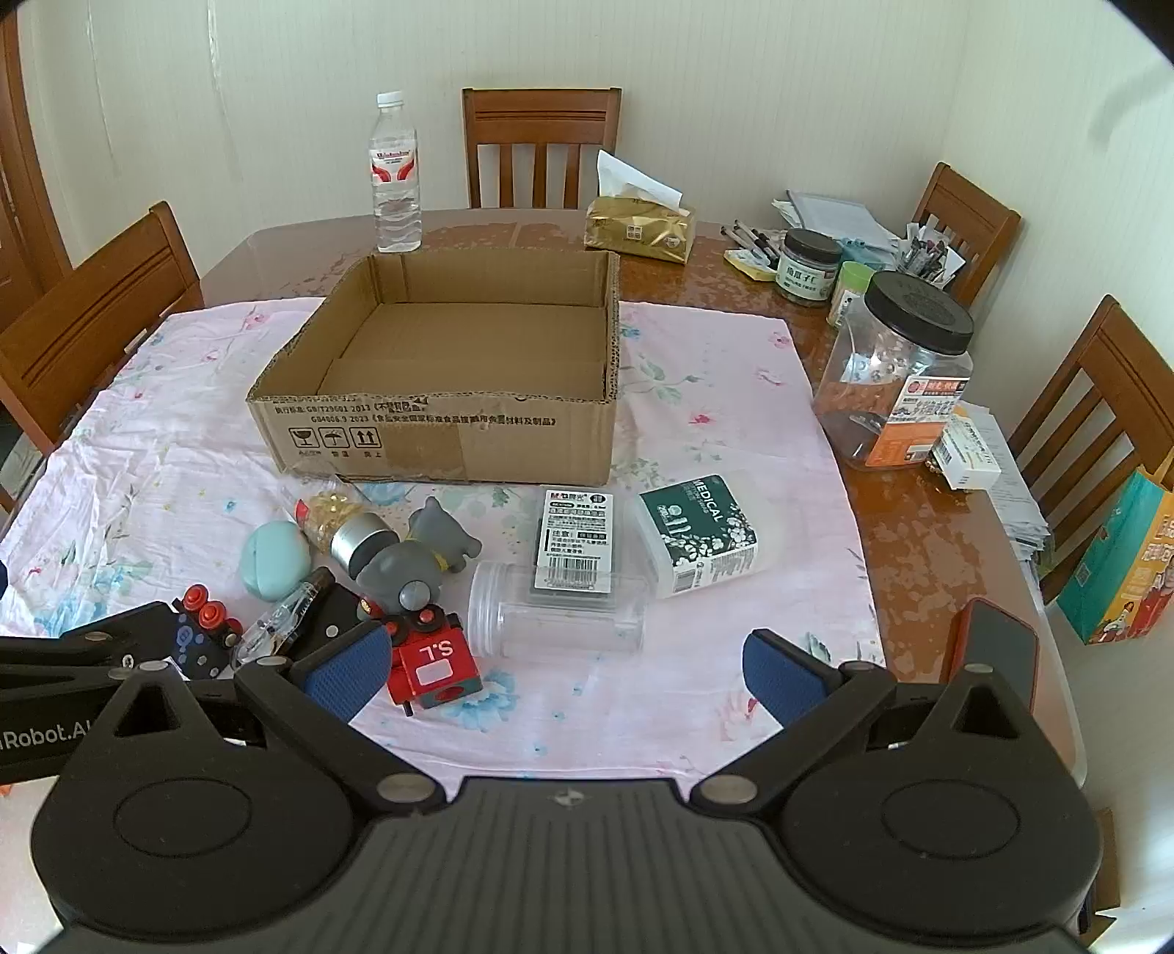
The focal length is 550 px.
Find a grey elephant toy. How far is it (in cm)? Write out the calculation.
Position in the image: (419, 562)
Edges: (392, 543), (439, 586)
Apparent span = √((439 - 392)² + (586 - 543)²) = 64 px
Actual span ≈ 3.5 cm
Depth = focal length × actual span / apparent span = 550 × 3.5 / 64 = 30.1 cm
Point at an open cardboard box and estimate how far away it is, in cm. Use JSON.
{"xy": [441, 441], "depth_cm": 34.6}
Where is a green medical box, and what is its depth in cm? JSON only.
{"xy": [701, 536], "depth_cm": 30.3}
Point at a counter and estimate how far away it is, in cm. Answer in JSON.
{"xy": [918, 529], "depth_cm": 36.5}
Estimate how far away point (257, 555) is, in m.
0.31
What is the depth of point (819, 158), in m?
1.15
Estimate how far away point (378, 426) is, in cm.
33.7
